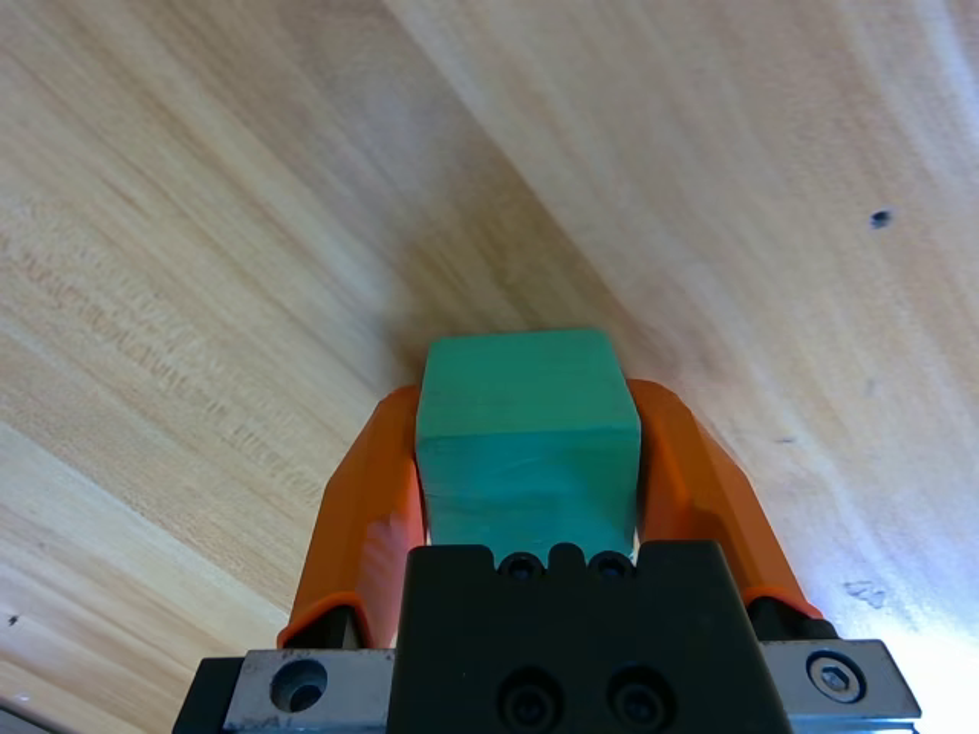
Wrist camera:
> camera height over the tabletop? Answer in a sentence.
It's 12.7 cm up.
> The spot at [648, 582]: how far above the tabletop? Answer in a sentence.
Its height is 7.5 cm.
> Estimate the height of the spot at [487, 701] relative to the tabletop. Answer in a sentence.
Its height is 9.0 cm.
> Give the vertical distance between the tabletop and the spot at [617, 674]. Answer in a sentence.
Its height is 8.7 cm.
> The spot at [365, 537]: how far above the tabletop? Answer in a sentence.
It's 5.8 cm up.
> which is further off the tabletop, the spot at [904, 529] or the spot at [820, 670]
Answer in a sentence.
It's the spot at [820, 670].
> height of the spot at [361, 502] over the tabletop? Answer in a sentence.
Its height is 5.1 cm.
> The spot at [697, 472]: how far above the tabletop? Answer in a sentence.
Its height is 4.7 cm.
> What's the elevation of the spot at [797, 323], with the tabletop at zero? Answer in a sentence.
Its height is 0.0 cm.
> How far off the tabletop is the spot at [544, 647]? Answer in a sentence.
It's 8.4 cm up.
